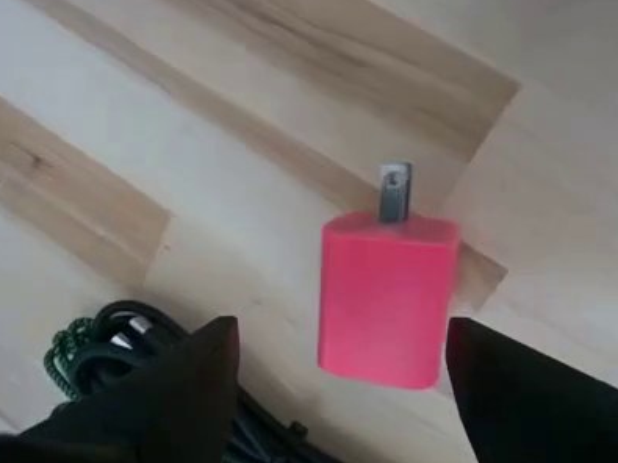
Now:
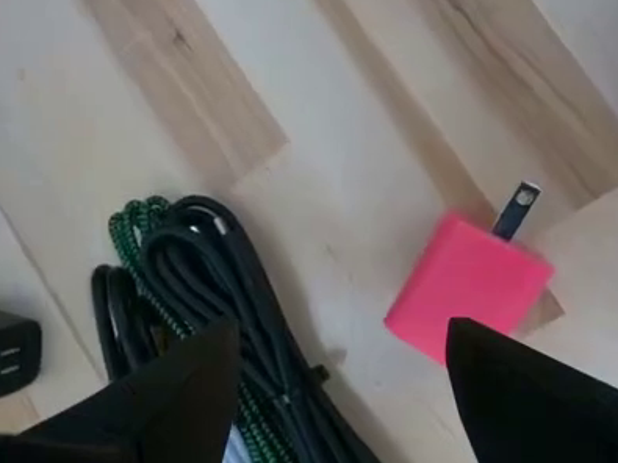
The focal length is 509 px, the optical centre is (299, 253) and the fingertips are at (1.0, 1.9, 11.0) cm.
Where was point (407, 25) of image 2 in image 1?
[228, 56]
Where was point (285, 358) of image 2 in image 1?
[254, 431]
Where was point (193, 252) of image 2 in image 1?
[123, 368]
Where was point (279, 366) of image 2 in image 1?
[253, 443]
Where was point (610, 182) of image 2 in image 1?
[488, 119]
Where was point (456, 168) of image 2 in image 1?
[336, 171]
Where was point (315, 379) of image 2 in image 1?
[292, 439]
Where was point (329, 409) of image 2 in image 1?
[317, 460]
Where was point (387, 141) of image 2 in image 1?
[260, 174]
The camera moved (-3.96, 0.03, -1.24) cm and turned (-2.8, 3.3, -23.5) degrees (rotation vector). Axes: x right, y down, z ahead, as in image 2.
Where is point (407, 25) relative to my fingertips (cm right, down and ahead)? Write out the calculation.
Match in image 1: (228, 56)
Lens distortion: small
Without the rotation = (228, 56) rotated by (2.8, -3.3, 23.5) degrees = (289, 8)
Shift in x = 289 - 407 = -118 px
Pixels from centre = 289 - 299 = -10 px
Depth = (focal length * move right - pixels from centre * move ahead) / shift = (509 * (-3.96) - (-10) * (-1.24)) / (-118) = (-2015.64 - 12.4) / (-118) = -2028.04 / (-118) = 17.2 cm
Right of the camera = (x - centre x) * depth / focal length = (407 - 299) * 17.2 / 509 = 3.6 cm
Down from the camera = (y - centre y) * depth / focal length = (25 - 253) * 17.2 / 509 = -7.7 cm
Offset = (right, down, depth) - fingertips = (3.6, -7.7, 17.2) - (1.0, 1.9, 11.0) = (2.6, -9.6, 6.2) cm
Between the fingers? no
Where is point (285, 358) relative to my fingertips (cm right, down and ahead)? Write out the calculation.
Match in image 1: (254, 431)
Lens distortion: small
Without the rotation = (254, 431) rotated by (2.8, -3.3, 23.5) degrees = (164, 368)
Shift in x = 164 - 285 = -121 px
Pixels from centre = 164 - 299 = -135 px
Depth = (focal length * move right - pixels from centre * move ahead) / shift = (509 * (-3.96) - (-135) * (-1.24)) / (-121) = (-2015.64 - 167.4) / (-121) = -2183.04 / (-121) = 18.0 cm
Right of the camera = (x - centre x) * depth / focal length = (285 - 299) * 18.0 / 509 = -0.5 cm
Down from the camera = (y - centre y) * depth / focal length = (358 - 253) * 18.0 / 509 = 3.7 cm
Offset = (right, down, depth) - fingertips = (-0.5, 3.7, 18.0) - (1.0, 1.9, 11.0) = (-1.5, 1.8, 7.0) cm
Between the fingers? no
